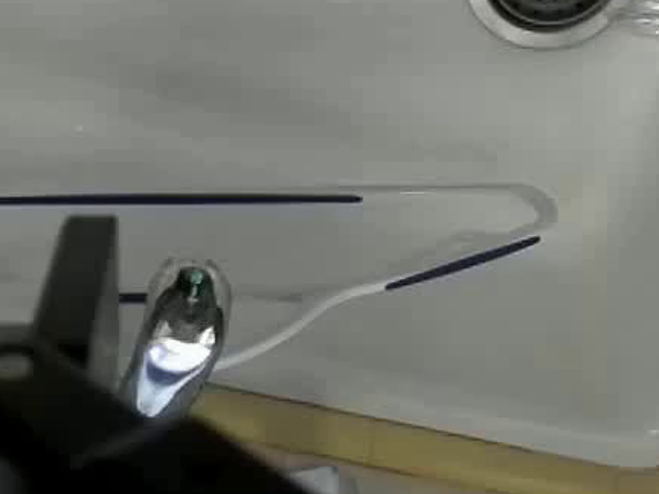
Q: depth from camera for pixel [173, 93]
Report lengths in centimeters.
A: Roughly 73.9 cm from the viewpoint.
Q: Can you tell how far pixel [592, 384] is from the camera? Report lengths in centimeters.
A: Approximately 72.4 cm.
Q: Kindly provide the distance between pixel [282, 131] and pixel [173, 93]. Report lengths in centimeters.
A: I get 7.9 cm.
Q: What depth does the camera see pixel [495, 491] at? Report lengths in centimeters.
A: It's about 69.8 cm away.
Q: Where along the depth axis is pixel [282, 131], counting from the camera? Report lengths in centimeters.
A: Its depth is about 75.9 cm.
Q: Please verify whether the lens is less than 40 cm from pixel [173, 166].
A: nope
